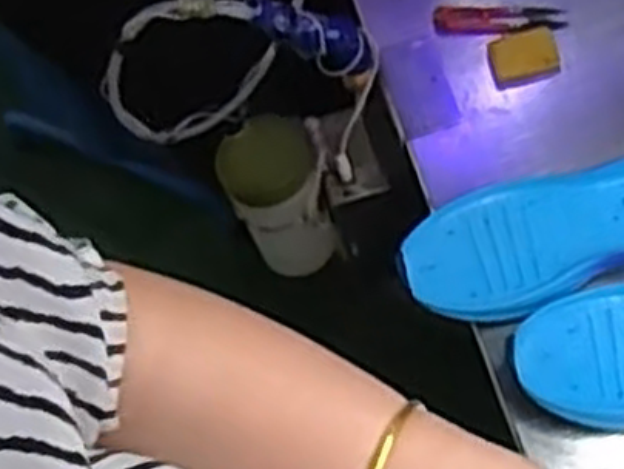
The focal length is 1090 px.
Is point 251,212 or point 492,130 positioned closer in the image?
point 492,130

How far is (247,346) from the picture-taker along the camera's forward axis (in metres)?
0.399

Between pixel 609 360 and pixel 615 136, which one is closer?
pixel 609 360

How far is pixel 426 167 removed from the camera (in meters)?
0.819

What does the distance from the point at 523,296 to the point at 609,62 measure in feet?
0.756

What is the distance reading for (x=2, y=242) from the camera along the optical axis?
1.031ft

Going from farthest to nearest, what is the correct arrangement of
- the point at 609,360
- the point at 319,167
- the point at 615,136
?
the point at 319,167 > the point at 615,136 > the point at 609,360

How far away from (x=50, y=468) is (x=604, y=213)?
54.1 cm

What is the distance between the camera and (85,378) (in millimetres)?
355

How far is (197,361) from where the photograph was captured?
390mm

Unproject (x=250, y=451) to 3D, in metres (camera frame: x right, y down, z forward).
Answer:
(-0.021, 0.076, 0.384)

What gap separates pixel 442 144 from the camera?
2.677ft

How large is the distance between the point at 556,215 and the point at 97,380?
1.495 feet

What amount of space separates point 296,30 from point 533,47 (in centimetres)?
19.4

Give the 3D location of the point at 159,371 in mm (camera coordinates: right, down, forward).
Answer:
(-53, 48, 387)

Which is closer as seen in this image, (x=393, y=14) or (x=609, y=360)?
(x=609, y=360)

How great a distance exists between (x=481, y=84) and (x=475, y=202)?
0.386ft

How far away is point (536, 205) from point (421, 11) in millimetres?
213

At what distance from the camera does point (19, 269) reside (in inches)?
12.64

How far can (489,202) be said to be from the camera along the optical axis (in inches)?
29.58

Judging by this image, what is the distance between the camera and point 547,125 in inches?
32.13

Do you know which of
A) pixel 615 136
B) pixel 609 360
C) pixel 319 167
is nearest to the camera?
pixel 609 360

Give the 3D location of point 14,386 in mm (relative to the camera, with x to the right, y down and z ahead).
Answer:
(-72, 37, 275)
